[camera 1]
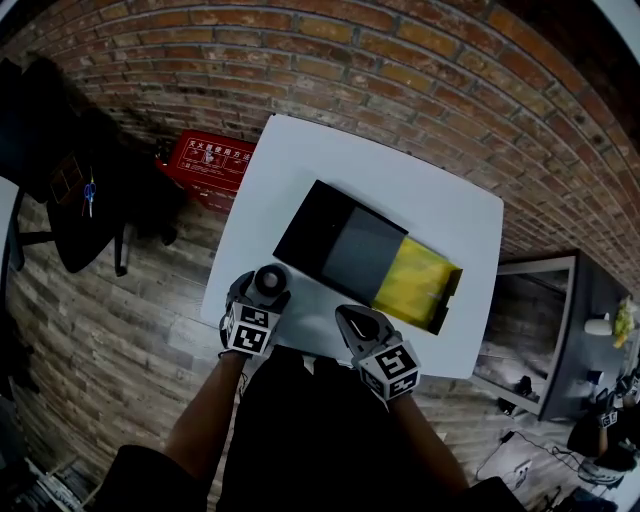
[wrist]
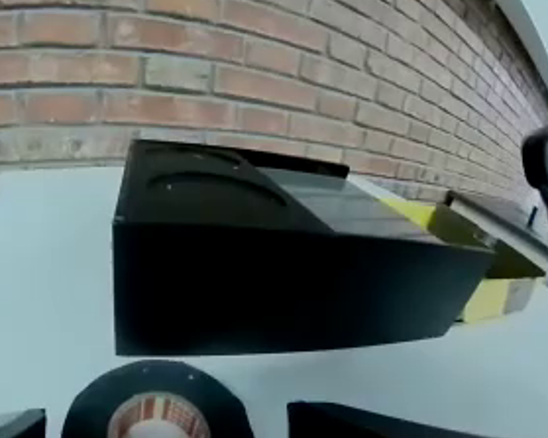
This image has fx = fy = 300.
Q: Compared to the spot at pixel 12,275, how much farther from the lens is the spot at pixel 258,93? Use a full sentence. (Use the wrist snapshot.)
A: The offset in depth of the spot at pixel 258,93 relative to the spot at pixel 12,275 is 39.8 centimetres.
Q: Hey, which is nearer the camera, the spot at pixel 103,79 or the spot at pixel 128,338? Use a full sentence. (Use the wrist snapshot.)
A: From the camera's viewpoint, the closer of the spot at pixel 103,79 and the spot at pixel 128,338 is the spot at pixel 128,338.
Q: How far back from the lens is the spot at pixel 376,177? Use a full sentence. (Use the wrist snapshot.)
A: The depth at the spot at pixel 376,177 is 84.1 centimetres.
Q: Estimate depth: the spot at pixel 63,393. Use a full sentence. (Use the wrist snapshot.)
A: The camera is separated from the spot at pixel 63,393 by 9.3 centimetres.
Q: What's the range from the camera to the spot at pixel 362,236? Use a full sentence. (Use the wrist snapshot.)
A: The camera sees the spot at pixel 362,236 at a depth of 15.6 centimetres.
